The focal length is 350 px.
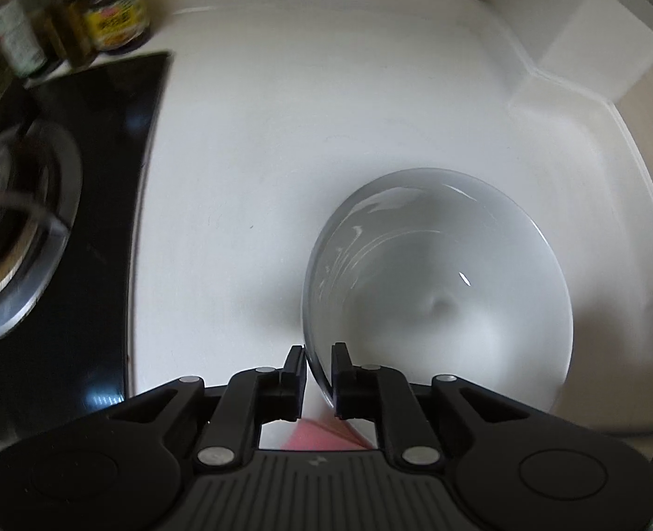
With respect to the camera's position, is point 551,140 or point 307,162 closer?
point 307,162

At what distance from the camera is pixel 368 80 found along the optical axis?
32.9 cm

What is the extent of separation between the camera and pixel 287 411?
0.101m

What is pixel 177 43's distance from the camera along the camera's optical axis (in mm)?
315

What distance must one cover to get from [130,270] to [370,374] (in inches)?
8.28

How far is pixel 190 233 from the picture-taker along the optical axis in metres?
0.250

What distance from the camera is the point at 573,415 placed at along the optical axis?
24.8cm

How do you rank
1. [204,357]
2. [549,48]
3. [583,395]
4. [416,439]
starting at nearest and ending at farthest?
[416,439] < [204,357] < [583,395] < [549,48]

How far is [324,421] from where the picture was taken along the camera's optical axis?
0.218 meters

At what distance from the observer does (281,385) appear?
10.5 cm

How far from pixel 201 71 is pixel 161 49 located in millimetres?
75

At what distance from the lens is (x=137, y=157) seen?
0.858ft

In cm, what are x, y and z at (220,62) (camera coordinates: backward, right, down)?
(-31.1, -11.1, -21.5)

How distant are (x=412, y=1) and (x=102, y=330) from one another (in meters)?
0.509

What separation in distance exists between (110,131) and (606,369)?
552 millimetres

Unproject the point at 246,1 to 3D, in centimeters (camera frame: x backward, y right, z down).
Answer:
(-35.0, -10.2, -34.5)

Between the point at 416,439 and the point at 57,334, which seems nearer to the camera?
the point at 416,439

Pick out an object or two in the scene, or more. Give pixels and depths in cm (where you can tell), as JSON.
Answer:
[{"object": "white bowl", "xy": [442, 290], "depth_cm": 21.2}, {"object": "white counter", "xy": [274, 131], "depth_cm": 29.1}, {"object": "black gas hob", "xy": [54, 230], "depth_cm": 22.8}, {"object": "pink sponge", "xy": [320, 437]}]
